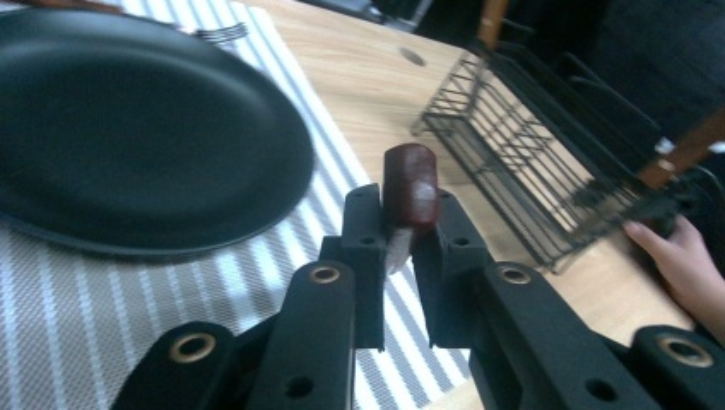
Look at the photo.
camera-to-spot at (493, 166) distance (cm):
42.9
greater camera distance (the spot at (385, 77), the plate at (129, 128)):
spot at (385, 77)
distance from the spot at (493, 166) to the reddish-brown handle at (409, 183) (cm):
37.5
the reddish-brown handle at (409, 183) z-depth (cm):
8.3
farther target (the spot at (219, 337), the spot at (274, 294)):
spot at (274, 294)
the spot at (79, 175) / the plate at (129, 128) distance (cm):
4.8
